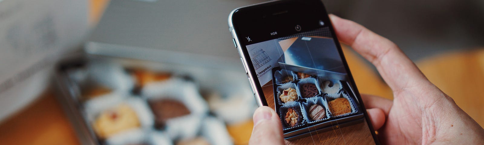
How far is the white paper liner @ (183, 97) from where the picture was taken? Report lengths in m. Approx. 0.356 m
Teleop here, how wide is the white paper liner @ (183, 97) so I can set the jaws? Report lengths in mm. Approx. 50 mm
